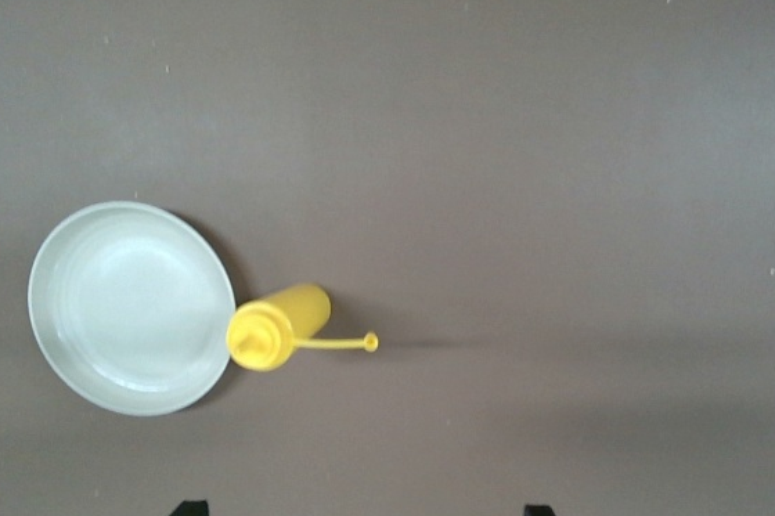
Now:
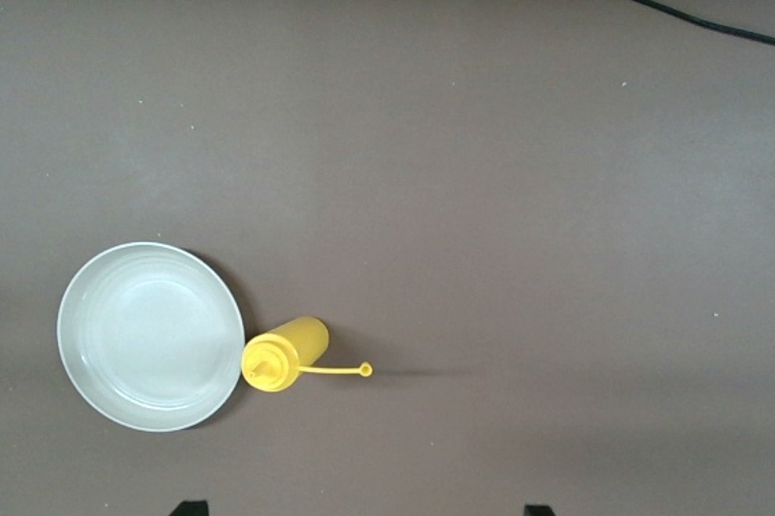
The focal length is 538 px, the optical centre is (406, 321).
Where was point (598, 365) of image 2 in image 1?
[636, 332]
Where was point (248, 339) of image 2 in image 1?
[236, 310]
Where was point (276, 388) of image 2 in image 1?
[267, 365]
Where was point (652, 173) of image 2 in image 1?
[700, 107]
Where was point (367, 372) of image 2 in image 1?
[373, 346]
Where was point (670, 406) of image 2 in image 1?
[717, 376]
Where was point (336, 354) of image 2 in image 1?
[340, 325]
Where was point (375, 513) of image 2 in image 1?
[387, 499]
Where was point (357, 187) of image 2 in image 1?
[358, 133]
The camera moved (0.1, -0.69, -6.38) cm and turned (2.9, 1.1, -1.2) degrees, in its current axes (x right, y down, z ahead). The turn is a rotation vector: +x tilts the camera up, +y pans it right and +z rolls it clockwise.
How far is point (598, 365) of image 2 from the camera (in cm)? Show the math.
In image 1: (636, 332)
Lens distortion: small
Corrected for the turn = (636, 332) rotated by (-2.9, -1.1, 1.2) degrees = (624, 364)
Parallax in x = 624 - 598 = 26 px
Pixels from centre = 624 - 406 = 218 px
Depth = (focal length × move right - pixels from centre × move ahead) / parallax = (538 × 0.1 - 218 × (-6.38)) / 26 = (53.8 - (-1390.84)) / 26 = 1444.64 / 26 = 55.6 cm
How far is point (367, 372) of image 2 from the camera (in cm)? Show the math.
In image 1: (373, 346)
Lens distortion: small
Corrected for the turn = (373, 346) rotated by (-2.9, -1.1, 1.2) degrees = (362, 373)
Parallax in x = 362 - 367 = -5 px, too small to triangulate
Estimated depth ≈ 52.8 cm
